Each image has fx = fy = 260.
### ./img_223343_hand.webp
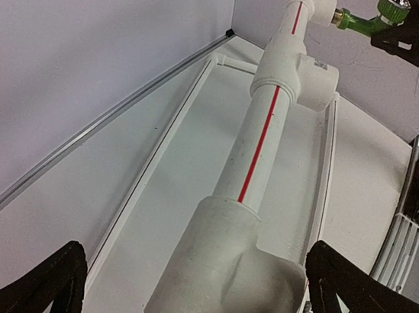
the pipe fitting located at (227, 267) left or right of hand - Right
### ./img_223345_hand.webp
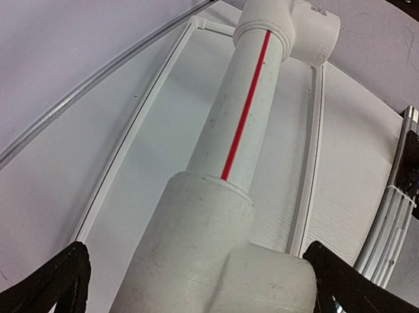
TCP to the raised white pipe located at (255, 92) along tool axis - 1.5 inches
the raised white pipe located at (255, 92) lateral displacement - Right by 0.9 inches
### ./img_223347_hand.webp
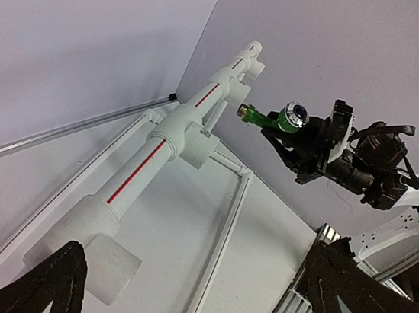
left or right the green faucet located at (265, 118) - Right
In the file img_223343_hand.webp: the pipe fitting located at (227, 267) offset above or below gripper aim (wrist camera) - Down by 0.2 inches
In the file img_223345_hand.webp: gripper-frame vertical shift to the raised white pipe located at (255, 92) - Up by 2.2 inches
